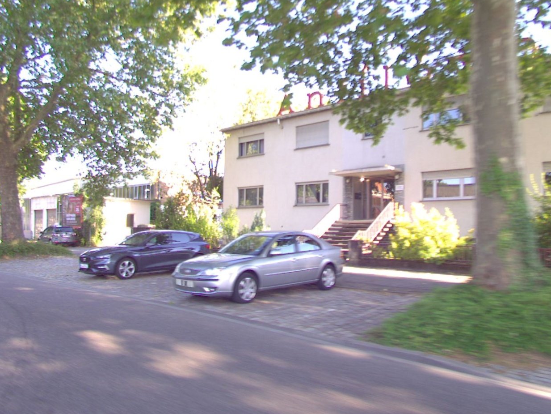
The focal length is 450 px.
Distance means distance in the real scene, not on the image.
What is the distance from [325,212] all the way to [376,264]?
8189 millimetres

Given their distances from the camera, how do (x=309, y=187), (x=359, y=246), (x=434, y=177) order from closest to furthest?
(x=359, y=246) < (x=434, y=177) < (x=309, y=187)

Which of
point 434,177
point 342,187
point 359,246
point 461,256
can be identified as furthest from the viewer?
point 342,187

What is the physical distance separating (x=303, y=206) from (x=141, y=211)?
17768 millimetres

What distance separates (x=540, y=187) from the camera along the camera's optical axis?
1716 cm

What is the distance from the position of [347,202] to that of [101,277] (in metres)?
13.9

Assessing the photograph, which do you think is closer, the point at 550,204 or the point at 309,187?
the point at 550,204

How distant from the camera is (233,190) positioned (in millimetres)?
29564

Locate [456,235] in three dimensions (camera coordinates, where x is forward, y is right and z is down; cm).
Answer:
(1456, 597, 92)

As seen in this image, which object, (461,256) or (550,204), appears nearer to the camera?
(461,256)

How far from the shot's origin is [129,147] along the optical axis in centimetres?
2672

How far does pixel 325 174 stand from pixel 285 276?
15.2 metres

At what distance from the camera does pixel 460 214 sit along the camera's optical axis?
63.1 ft

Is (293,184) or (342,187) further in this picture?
(293,184)

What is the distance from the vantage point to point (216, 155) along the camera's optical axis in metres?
33.3

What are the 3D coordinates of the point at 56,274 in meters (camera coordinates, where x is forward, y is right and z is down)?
(13.80, -6.70, 1.99)

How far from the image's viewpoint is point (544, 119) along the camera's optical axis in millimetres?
17166

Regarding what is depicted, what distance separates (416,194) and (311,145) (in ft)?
22.9

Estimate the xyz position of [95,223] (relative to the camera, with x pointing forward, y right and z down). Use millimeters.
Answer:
(33067, -13205, 1154)

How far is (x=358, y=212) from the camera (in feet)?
77.4

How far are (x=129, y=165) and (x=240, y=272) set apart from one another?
63.7ft

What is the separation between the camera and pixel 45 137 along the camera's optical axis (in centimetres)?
2424

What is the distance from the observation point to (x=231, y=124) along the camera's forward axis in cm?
3090
